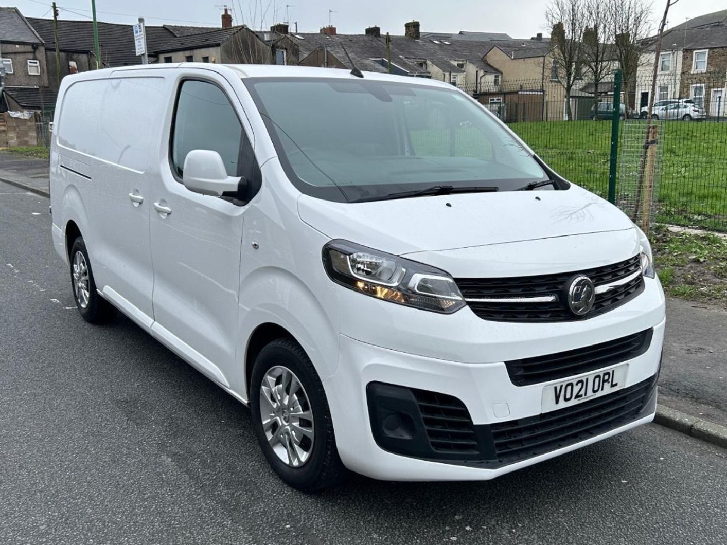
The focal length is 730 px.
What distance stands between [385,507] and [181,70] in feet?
9.14

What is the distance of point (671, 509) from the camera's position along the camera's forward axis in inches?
131

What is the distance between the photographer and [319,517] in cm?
325

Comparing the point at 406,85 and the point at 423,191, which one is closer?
the point at 423,191

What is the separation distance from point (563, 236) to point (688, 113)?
40.2 feet

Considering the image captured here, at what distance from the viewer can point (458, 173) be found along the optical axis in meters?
3.82

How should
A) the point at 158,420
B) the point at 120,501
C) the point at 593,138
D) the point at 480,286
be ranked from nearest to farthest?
the point at 480,286
the point at 120,501
the point at 158,420
the point at 593,138

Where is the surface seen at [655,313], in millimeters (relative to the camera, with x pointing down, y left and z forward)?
(197, -1386, 3407)

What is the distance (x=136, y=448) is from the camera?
402cm

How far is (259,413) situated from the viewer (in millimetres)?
3612

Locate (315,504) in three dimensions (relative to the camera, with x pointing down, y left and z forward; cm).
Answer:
(107, 22, 336)

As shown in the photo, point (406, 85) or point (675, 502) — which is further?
point (406, 85)

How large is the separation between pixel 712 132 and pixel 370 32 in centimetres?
6128

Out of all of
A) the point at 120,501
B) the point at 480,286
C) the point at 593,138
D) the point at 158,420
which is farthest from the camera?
the point at 593,138

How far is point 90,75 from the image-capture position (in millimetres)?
6001

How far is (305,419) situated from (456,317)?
0.93 m

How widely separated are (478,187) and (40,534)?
2.55 m

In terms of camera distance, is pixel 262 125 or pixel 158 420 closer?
pixel 262 125

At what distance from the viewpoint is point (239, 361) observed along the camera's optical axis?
3681 millimetres

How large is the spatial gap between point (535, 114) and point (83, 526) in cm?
1169

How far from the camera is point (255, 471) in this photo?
3.71m

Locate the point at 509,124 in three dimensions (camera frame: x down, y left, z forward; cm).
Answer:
(-205, -202, 1006)

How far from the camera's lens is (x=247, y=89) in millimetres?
3827
